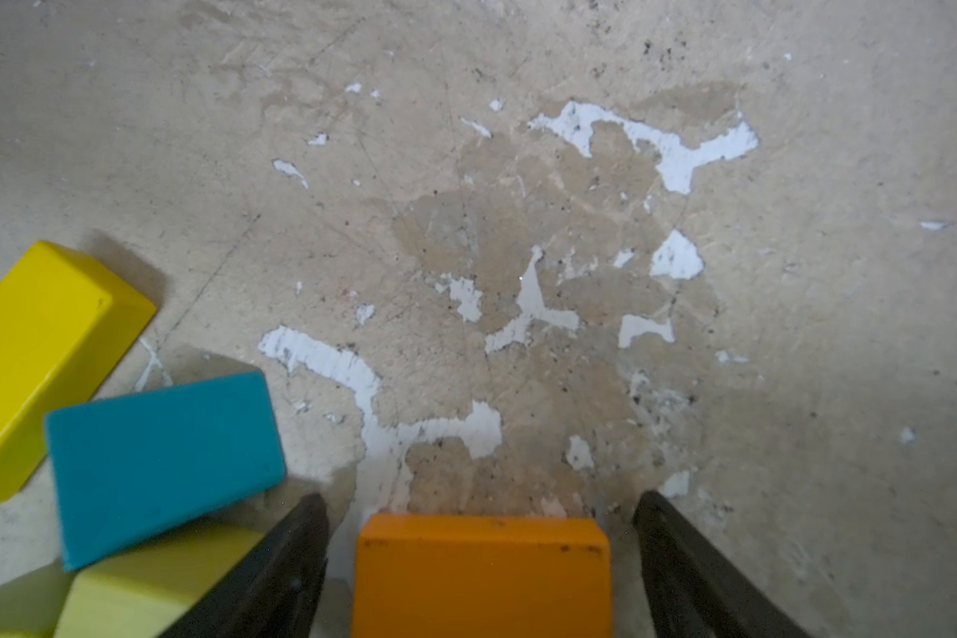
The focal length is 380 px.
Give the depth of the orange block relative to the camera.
Roughly 81 millimeters from the viewpoint.
